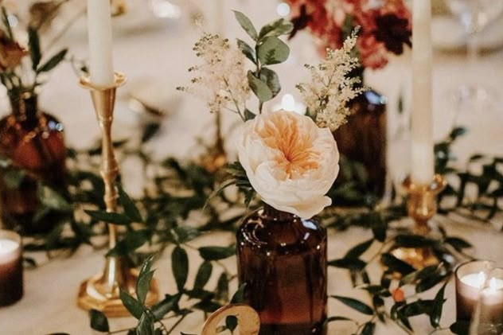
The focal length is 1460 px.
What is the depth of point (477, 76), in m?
1.644
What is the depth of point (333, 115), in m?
1.125
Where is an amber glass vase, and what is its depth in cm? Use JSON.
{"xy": [30, 157], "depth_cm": 137.1}
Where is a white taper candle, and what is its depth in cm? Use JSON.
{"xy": [421, 44], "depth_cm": 124.0}
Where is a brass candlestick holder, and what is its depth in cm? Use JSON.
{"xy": [113, 267], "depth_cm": 126.5}
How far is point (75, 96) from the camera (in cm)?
166.8
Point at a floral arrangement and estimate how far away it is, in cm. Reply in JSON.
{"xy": [281, 134], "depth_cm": 111.1}
